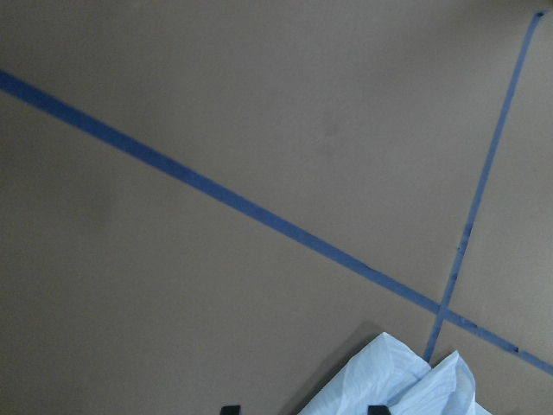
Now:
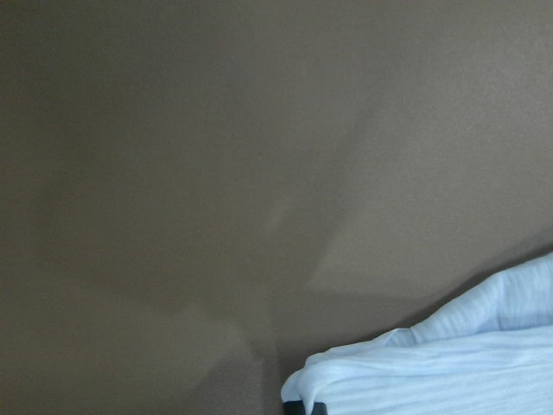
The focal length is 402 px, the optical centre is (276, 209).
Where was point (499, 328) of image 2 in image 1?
out of view
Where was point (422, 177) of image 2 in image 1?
[202, 398]
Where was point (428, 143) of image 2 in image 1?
[200, 374]
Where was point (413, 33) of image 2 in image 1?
[167, 305]
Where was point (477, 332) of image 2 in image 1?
out of view
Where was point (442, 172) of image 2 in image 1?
[217, 387]
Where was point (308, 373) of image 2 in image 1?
out of view
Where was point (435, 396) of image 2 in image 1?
out of view
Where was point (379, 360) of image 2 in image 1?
out of view
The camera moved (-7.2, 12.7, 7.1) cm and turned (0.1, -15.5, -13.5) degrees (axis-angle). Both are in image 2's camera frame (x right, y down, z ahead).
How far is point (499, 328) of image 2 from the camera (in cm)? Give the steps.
Match in image 1: out of view, so can't triangulate
Depth ≈ 20.6 cm
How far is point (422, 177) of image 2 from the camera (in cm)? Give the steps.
Match in image 1: (202, 398)
Lens distortion: small
Corrected for the turn = (202, 398) rotated by (-0.1, 15.5, 13.5) degrees = (270, 384)
Parallax in y = 384 - 177 = 207 px
Pixels from centre = 384 - 209 = 175 px
Depth = (focal length × move down - pixels from centre × move ahead) / parallax = (402 × 12.7 - 175 × 7.1) / 207 = (5105.4 - 1242.5) / 207 = 3862.9 / 207 = 18.7 cm
